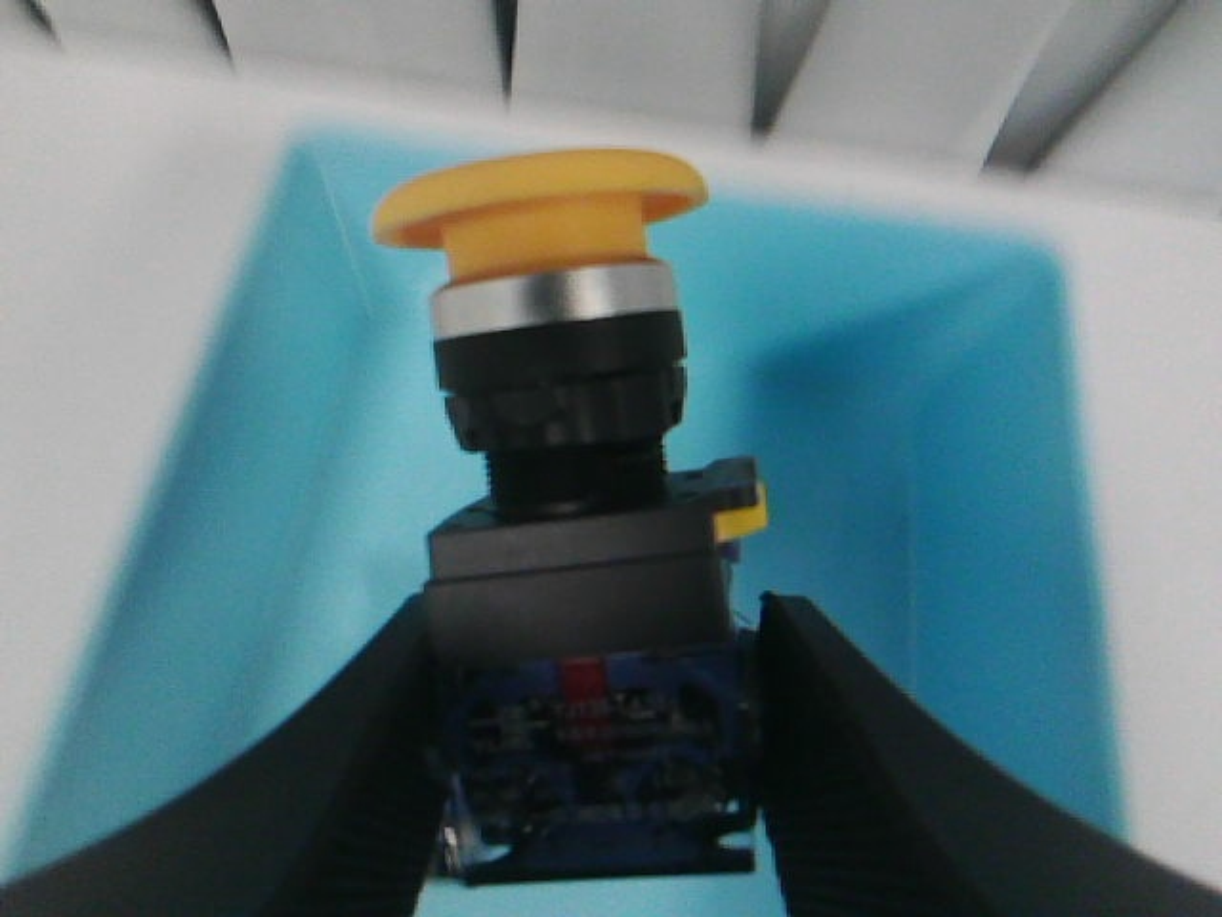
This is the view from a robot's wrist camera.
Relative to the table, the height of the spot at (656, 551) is 24 centimeters.
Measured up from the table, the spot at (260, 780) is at 25 centimeters.
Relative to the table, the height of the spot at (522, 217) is 24 centimeters.
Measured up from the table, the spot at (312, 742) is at 24 centimeters.
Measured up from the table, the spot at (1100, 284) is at 0 centimeters.
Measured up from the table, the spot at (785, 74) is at 2 centimeters.
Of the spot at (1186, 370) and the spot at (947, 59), the spot at (1186, 370) is lower.
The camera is 33 centimeters above the table.
